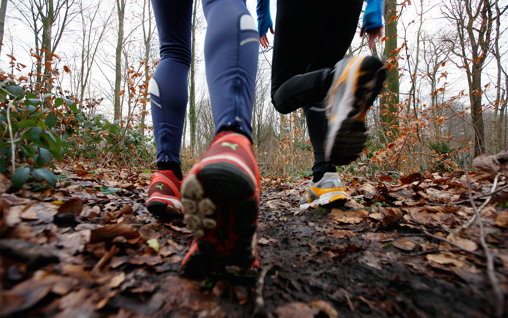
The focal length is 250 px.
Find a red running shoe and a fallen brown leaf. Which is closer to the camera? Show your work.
Red running shoe: at (223, 206), depth: about 37.2 cm
Fallen brown leaf: at (113, 233), depth: about 46.7 cm
Depths: 37.2 < 46.7
Closer: red running shoe
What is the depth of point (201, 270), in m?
0.42
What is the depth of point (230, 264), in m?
0.41
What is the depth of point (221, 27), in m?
0.51
